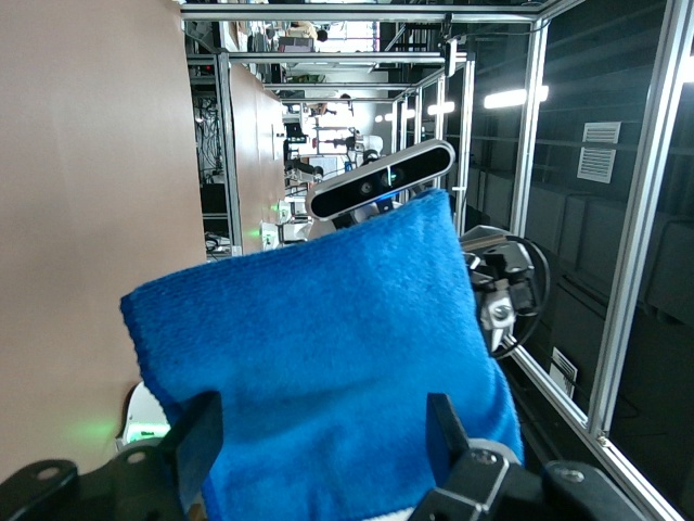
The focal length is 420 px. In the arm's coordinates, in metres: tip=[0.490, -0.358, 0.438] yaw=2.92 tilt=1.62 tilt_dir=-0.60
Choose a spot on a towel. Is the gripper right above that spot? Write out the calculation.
Towel: at (324, 358)
Going straight down, the gripper lands at: (324, 424)
Offset right in the image ≈ -0.010 m
Offset up in the image ≈ -0.026 m (as if seen from straight overhead; perspective puts the point's pixel above the landing spot)
Image right, in the arm's axes = (cos(yaw), sin(yaw)) = (cos(2.92), sin(2.92)) = (-0.976, 0.220)
Image up, in the arm's axes = (-sin(yaw), cos(yaw)) = (-0.220, -0.976)
Move = offset right × image right + offset up × image up = -0.010 × (-0.976, 0.220) + (-0.026) × (-0.220, -0.976) = (0.015, 0.023) m
Target = tip + move = (0.490, -0.358) + (0.015, 0.023) = (0.505, -0.335) m
Distance to move = √(0.015² + 0.023²) = 0.027 m
Lined up (within 0.02 m)? 0.027 ≥ 0.02, so no
